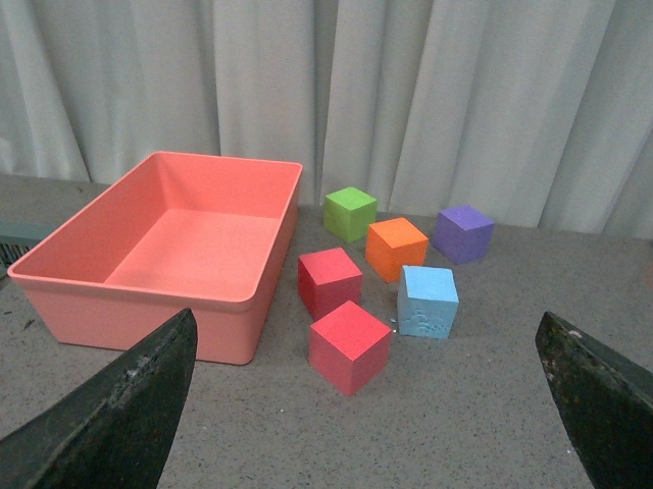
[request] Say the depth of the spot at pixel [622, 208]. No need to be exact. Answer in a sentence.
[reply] Looking through the camera, the spot at pixel [622, 208] is about 69 centimetres away.
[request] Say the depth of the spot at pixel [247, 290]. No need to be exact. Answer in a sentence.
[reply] Looking through the camera, the spot at pixel [247, 290] is about 53 centimetres away.
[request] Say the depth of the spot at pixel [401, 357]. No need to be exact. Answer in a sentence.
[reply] Looking through the camera, the spot at pixel [401, 357] is about 45 centimetres away.
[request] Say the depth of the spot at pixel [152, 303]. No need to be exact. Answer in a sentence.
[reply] Looking through the camera, the spot at pixel [152, 303] is about 38 centimetres away.
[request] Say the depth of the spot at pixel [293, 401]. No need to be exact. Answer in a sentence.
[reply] Looking through the camera, the spot at pixel [293, 401] is about 40 centimetres away.
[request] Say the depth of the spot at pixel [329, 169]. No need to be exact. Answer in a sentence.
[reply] Looking through the camera, the spot at pixel [329, 169] is about 69 centimetres away.
